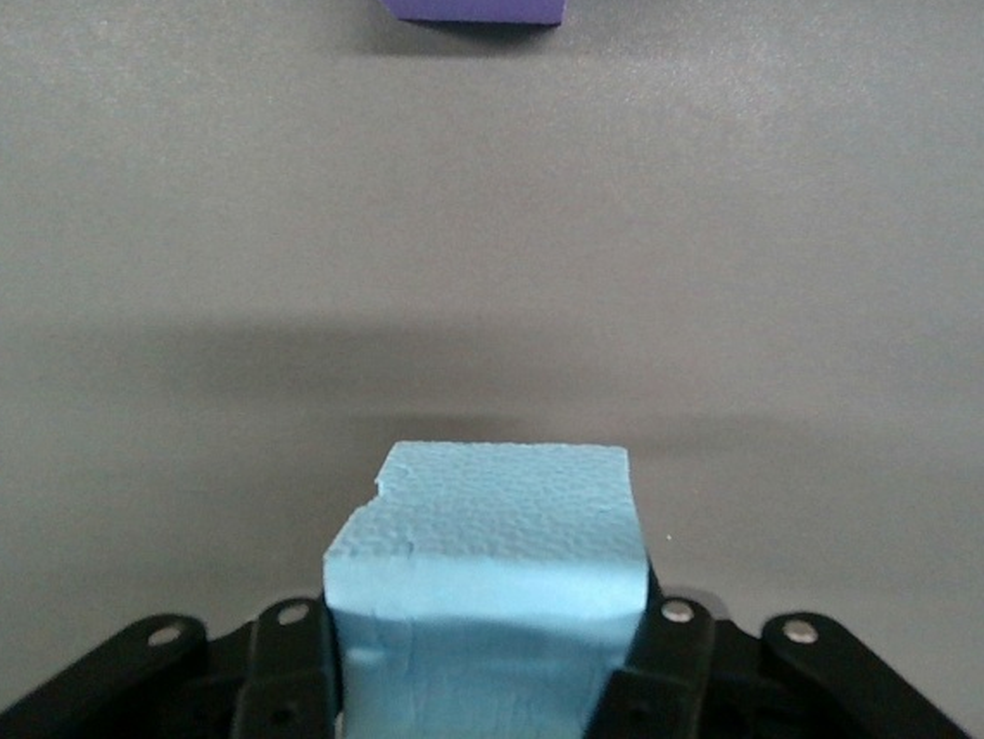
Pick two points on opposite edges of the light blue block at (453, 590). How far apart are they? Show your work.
Actual size ≈ 5.6 cm
Edges: (325, 590), (646, 590)
Size in the image = 646 - 325 = 321 px
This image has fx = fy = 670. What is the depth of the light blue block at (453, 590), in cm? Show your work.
Distance = focal length · actual size / size in the image = 670 · 5.6 / 321 = 11.7 cm
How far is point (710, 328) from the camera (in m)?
0.264
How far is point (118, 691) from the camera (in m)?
0.095
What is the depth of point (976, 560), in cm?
28.3
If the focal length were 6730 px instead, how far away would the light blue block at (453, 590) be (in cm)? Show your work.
Distance = focal length · actual size / size in the image = 6730 · 5.6 / 321 = 117.4 cm
